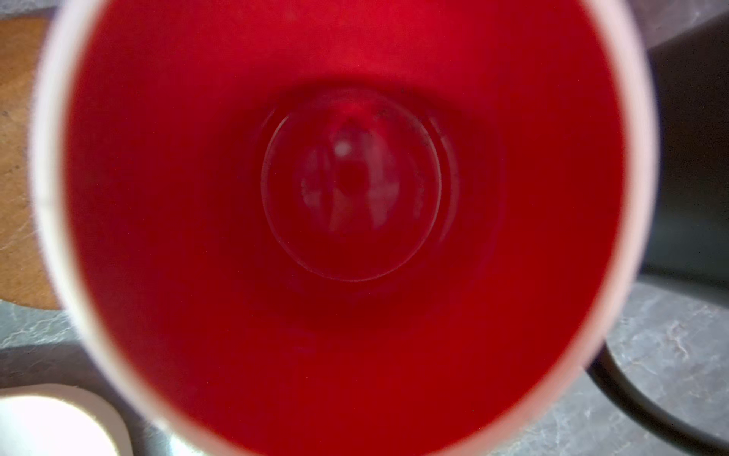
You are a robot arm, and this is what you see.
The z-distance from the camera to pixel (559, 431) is 5.8in.
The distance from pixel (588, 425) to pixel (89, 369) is 10.6in.
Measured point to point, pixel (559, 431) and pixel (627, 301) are 3.1in apart.
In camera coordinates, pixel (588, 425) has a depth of 5.9in.
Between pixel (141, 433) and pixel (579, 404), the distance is 9.3in.
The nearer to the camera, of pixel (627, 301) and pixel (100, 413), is pixel (100, 413).
